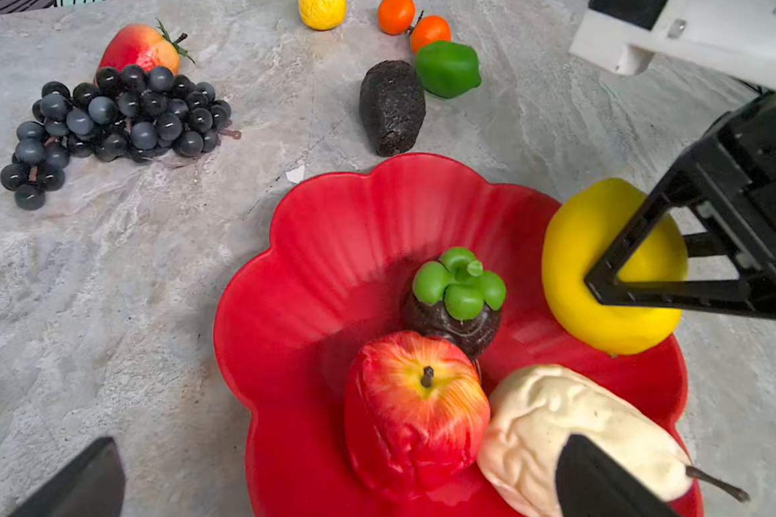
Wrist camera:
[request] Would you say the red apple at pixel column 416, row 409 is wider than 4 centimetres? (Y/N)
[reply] Y.
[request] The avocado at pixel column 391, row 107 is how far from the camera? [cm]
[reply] Around 37.2 centimetres.
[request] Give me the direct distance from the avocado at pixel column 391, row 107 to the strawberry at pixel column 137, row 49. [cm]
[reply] Around 21.7 centimetres.
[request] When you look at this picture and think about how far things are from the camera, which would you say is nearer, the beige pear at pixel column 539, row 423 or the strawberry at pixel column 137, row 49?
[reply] The beige pear.
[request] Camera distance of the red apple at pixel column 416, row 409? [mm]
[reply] Around 196 millimetres.
